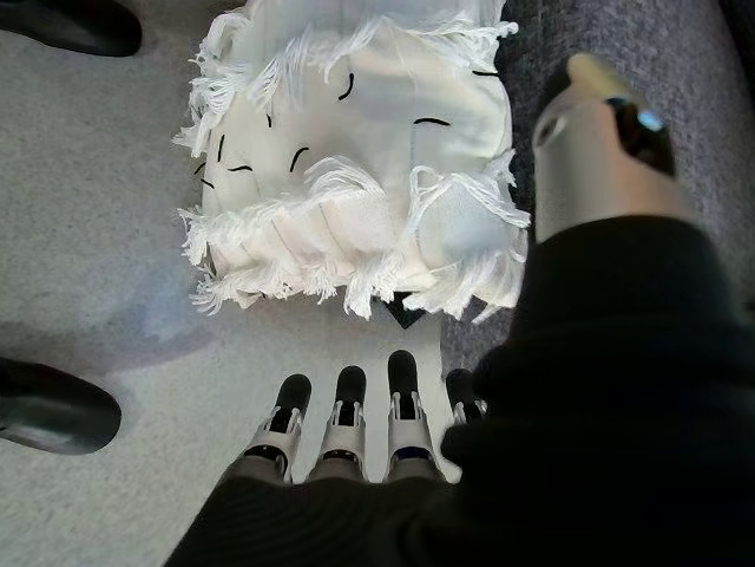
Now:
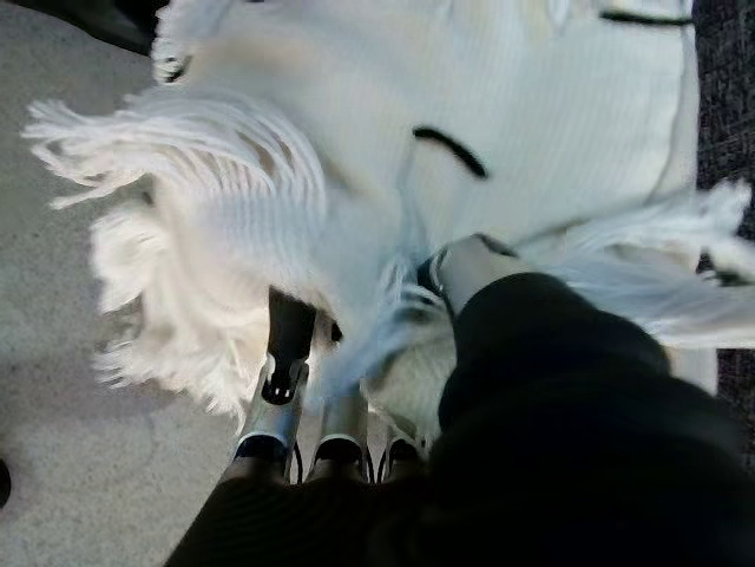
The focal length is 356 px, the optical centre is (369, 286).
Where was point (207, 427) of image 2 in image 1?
[243, 342]
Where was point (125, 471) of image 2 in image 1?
[197, 381]
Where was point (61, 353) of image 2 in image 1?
[123, 310]
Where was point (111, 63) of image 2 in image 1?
[72, 58]
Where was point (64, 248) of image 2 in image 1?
[95, 230]
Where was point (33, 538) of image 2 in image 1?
[148, 436]
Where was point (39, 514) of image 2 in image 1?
[147, 420]
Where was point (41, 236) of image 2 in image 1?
[74, 224]
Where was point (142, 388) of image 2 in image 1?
[189, 323]
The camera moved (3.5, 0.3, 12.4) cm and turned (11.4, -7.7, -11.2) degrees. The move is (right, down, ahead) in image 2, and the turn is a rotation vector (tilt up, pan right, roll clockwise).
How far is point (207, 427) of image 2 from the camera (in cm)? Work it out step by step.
In image 1: (243, 342)
Lens distortion: small
Corrected for the turn = (243, 342) rotated by (-11.4, 7.7, 11.2) degrees = (275, 392)
Shift in x = 275 - 207 = 68 px
Pixels from centre = 275 - 369 = -94 px
Depth = (focal length * move right - pixels from centre * move ahead) / shift = (356 * 3.5 - (-94) * 12.4) / 68 = (1246 - (-1165.6)) / 68 = 2411.6 / 68 = 35.5 cm
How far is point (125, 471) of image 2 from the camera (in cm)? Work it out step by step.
In image 1: (197, 381)
Lens distortion: small
Corrected for the turn = (197, 381) rotated by (-11.4, 7.7, 11.2) degrees = (222, 421)
Shift in x = 222 - 125 = 97 px
Pixels from centre = 222 - 369 = -147 px
Depth = (focal length * move right - pixels from centre * move ahead) / shift = (356 * 3.5 - (-147) * 12.4) / 97 = (1246 - (-1822.8)) / 97 = 3068.8 / 97 = 31.6 cm
